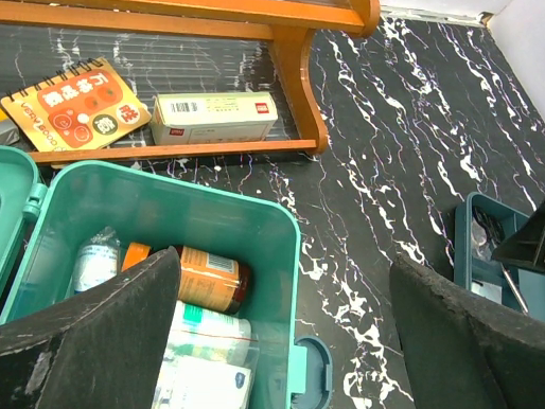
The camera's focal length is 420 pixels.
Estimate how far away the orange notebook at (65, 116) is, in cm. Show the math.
Real size ≈ 10.5 cm
Opposite edges: (24, 135), (129, 89)
Size in the image = sqrt((129 - 24)^2 + (135 - 89)^2) = 115 px
Depth = focal length * real size / size in the image = 420 * 10.5 / 115 = 38.3 cm
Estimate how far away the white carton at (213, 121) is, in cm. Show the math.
Real size ≈ 4.6 cm
Opposite edges: (213, 93), (214, 142)
Size in the image = sqrt((214 - 213)^2 + (142 - 93)^2) = 49 px
Depth = focal length * real size / size in the image = 420 * 4.6 / 49 = 39.4 cm
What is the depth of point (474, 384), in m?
0.08
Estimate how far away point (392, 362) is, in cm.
40.6
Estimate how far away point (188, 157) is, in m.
0.42
